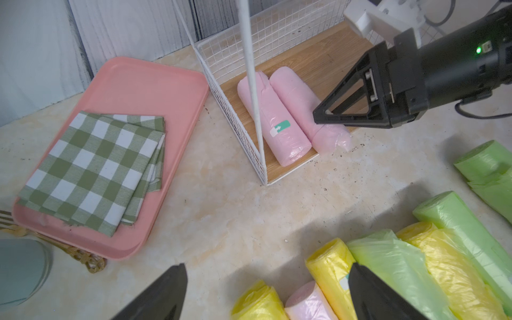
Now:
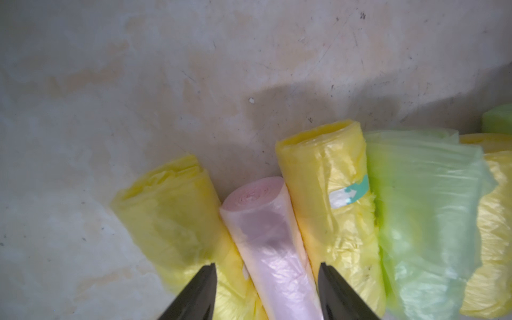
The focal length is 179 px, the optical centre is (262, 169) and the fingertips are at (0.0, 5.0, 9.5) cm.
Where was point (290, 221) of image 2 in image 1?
[325, 304]
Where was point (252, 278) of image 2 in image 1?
out of view
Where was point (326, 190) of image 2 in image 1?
[337, 280]
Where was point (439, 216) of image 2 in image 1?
[394, 277]
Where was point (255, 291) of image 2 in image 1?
out of view
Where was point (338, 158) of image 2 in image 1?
[335, 261]
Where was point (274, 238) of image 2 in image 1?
[317, 317]
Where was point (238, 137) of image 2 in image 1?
[283, 262]
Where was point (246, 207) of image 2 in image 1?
[298, 303]
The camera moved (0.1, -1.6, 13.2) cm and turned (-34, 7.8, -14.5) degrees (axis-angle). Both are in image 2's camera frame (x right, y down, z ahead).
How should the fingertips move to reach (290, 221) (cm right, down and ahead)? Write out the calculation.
Match in image 1: (325, 304)
Lens distortion: small, but non-square pixels can throw off triangulation
Depth ≈ 10.9 cm
Right of the camera ≈ 1.7 cm
Down from the camera ≈ 3.0 cm
From the fingertips = (right, down, depth) - fingertips = (1.7, 3.0, 10.9) - (0.0, 5.0, 9.5) = (1.7, -2.0, 1.4) cm
Between the fingers? no
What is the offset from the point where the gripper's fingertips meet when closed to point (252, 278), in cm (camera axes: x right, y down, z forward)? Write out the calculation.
Match in image 1: out of view, so can't triangulate
Depth ≈ 12.4 cm
Right of the camera ≈ -0.7 cm
Down from the camera ≈ 7.0 cm
From the fingertips = (right, down, depth) - fingertips = (-0.7, 7.0, 12.4) - (0.0, 5.0, 9.5) = (-0.7, 2.0, 2.9) cm
Between the fingers? no
